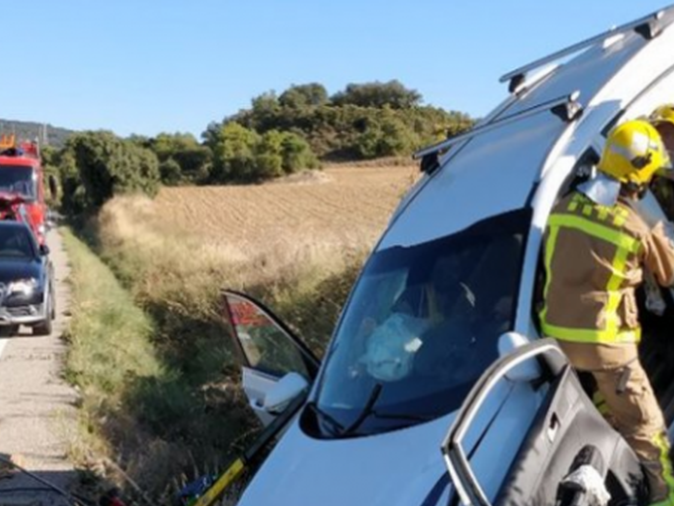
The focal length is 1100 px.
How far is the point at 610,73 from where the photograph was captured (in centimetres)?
602

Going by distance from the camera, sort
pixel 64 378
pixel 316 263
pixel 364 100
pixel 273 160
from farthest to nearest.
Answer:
pixel 364 100
pixel 273 160
pixel 316 263
pixel 64 378

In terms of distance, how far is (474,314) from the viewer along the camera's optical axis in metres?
5.14

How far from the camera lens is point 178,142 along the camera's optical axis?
7912cm

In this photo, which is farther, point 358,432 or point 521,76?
point 521,76

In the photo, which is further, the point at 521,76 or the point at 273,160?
the point at 273,160

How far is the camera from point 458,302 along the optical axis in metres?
5.26

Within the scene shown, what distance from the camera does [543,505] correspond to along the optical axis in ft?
13.1

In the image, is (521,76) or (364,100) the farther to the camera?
(364,100)

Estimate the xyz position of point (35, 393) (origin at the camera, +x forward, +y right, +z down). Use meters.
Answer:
(10.71, -2.89, 1.35)

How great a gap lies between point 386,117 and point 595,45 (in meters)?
50.1

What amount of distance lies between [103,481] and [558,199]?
3950 mm

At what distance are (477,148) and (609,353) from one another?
5.94ft

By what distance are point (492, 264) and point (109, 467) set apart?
4.06m

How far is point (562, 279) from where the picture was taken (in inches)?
194

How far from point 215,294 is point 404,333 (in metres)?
11.8

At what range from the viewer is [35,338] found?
14.3 metres

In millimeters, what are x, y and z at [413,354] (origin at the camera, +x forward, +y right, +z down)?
(5161, 361, 477)

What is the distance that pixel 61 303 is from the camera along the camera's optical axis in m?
17.8

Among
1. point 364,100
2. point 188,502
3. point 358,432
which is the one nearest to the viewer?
point 358,432

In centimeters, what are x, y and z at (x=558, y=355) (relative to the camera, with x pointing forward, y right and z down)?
(422, 86, 40)

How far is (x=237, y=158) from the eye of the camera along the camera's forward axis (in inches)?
2650

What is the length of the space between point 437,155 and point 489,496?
9.13 ft
